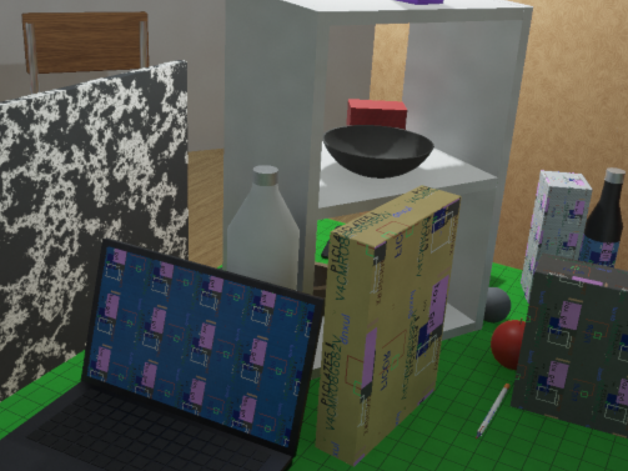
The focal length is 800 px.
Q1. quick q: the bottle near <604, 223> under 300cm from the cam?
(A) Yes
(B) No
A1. A

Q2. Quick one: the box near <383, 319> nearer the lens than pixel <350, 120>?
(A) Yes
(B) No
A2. A

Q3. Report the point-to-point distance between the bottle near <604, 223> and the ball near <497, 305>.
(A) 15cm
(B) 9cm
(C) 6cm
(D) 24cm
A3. D

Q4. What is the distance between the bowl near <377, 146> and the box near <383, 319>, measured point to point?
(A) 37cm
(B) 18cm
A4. A

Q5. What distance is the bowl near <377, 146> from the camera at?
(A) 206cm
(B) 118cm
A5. B

